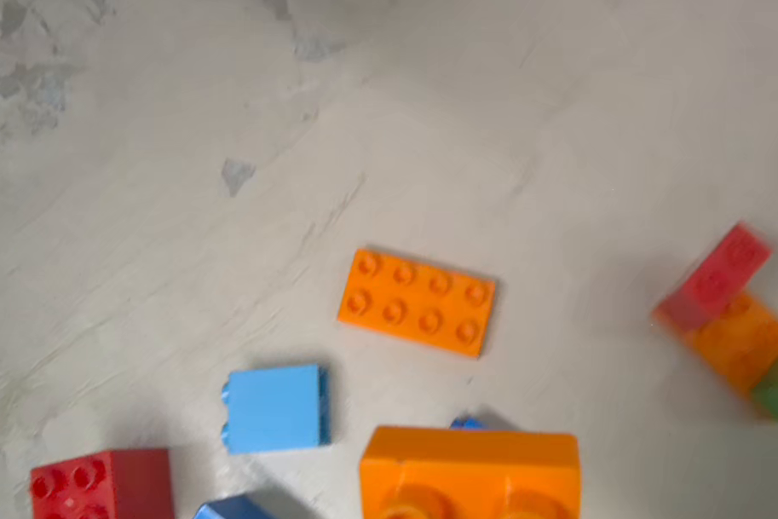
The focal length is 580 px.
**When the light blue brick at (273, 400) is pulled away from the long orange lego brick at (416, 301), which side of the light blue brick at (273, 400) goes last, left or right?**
right

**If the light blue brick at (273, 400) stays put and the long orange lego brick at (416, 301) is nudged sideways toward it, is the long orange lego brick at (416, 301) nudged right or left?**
left

